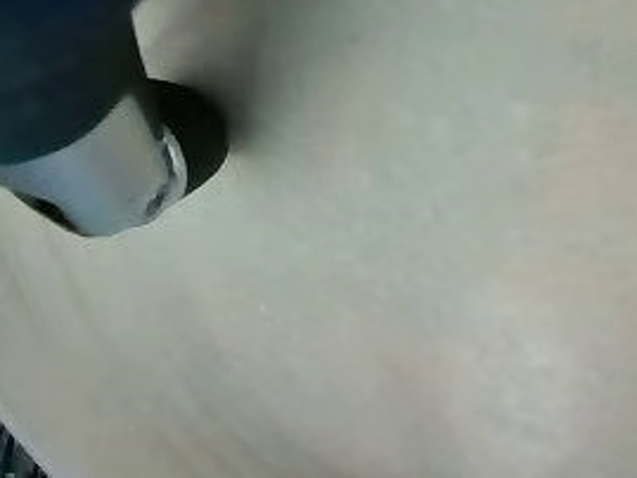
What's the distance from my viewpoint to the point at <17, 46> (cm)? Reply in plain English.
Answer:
Maybe 6.4 cm.
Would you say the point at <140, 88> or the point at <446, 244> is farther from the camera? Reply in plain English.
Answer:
The point at <446, 244> sits farther back.
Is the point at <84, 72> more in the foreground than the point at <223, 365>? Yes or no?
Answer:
Yes
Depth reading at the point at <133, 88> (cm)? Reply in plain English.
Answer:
8.2 cm or so.
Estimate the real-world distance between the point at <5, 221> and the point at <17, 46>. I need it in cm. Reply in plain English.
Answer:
I get 9.1 cm.
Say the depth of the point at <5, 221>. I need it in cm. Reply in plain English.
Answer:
Approximately 14.7 cm.
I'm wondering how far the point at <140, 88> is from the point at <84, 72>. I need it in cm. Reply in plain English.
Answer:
My estimate is 1.3 cm.
